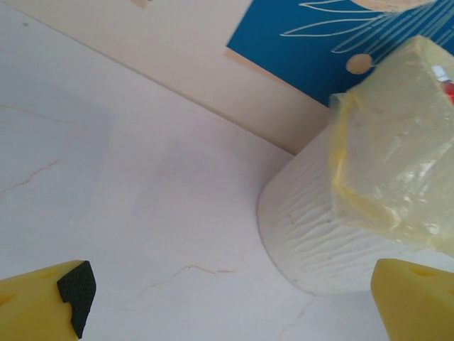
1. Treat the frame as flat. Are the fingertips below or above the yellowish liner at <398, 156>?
In the frame, the fingertips are below the yellowish liner at <398, 156>.
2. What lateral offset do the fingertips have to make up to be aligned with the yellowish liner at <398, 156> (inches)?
The side offset from the fingertips to the yellowish liner at <398, 156> works out to 5.7 in to the right.
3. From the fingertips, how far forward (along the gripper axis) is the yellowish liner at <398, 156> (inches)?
The axial distance from the jaws to the yellowish liner at <398, 156> is 6.1 in.
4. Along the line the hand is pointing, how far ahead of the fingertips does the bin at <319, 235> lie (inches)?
Along where the gripper points, the separation between its tips and the bin at <319, 235> is 7.9 in.
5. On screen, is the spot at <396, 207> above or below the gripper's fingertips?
The spot at <396, 207> appears above the gripper's fingertips in the picture.
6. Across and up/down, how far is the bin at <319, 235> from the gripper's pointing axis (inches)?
Aligning the claw with the bin at <319, 235> in the tool frame takes 4.3 in to the right and 5.7 in down.
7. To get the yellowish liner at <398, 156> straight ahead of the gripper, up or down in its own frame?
In the tool frame, the vertical direction toward the yellowish liner at <398, 156> is down.
